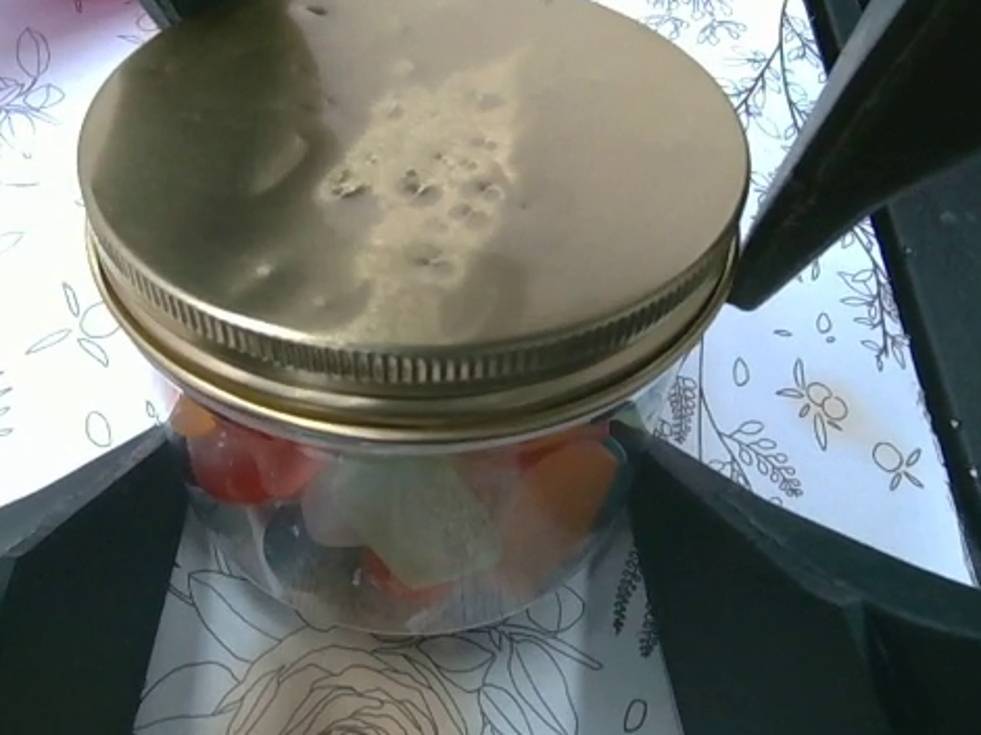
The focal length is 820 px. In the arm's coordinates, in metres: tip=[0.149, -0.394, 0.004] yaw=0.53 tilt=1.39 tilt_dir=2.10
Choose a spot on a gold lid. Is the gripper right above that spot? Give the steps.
Gold lid: at (401, 205)
Where the gripper would land: (408, 426)
Offset right in the image ≈ -0.003 m
Offset up in the image ≈ -0.007 m (as if seen from straight overhead; perspective puts the point's pixel above the landing spot)
Image right, in the arm's axes = (cos(yaw), sin(yaw)) = (cos(0.53), sin(0.53)) = (0.863, 0.506)
Image up, in the arm's axes = (-sin(yaw), cos(yaw)) = (-0.506, 0.863)
Move = offset right × image right + offset up × image up = -0.003 × (0.863, 0.506) + (-0.007) × (-0.506, 0.863) = (0.001, -0.008) m
Target = tip + move = (0.149, -0.394) + (0.001, -0.008) = (0.150, -0.402) m
Length of the move = √(0.001² + (-0.008)²) = 0.008 m
Lined up (within 0.02 m)? 0.008 < 0.02, so yes
